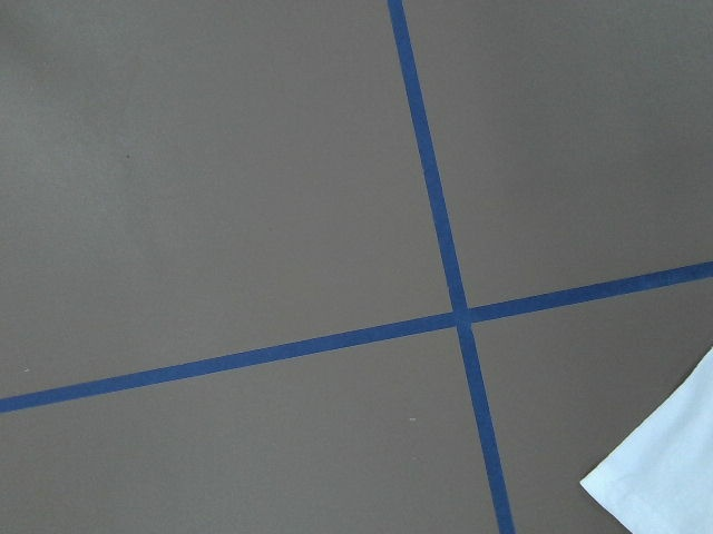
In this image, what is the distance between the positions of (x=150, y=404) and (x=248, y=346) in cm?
8.1

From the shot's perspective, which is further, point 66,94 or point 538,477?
point 66,94

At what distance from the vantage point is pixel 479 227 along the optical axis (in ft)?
1.132

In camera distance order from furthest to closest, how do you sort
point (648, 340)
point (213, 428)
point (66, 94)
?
point (66, 94) → point (213, 428) → point (648, 340)

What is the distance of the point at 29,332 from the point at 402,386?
0.271 m

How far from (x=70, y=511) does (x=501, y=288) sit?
339 mm

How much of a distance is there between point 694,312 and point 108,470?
1.336 feet

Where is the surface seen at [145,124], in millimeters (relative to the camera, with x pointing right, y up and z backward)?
(-152, 105, -372)

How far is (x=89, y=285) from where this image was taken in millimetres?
370

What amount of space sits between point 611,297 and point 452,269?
0.336ft

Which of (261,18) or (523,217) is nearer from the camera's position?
(523,217)

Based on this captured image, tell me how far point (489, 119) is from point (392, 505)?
0.871 feet

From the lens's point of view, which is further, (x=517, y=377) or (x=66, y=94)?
(x=66, y=94)

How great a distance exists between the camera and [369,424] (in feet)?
1.137

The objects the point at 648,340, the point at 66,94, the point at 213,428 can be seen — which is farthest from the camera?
the point at 66,94

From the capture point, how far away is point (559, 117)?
1.126ft

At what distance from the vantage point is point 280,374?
35.4cm

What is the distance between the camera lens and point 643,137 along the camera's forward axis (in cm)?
33.7

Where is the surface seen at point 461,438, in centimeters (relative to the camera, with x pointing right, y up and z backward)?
(6.9, -11.1, -34.0)

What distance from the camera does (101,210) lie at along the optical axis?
0.372m

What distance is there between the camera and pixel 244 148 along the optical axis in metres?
0.364

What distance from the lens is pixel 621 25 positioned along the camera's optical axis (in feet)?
1.122

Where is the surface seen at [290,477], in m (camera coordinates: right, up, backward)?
(-0.045, -0.141, -0.350)
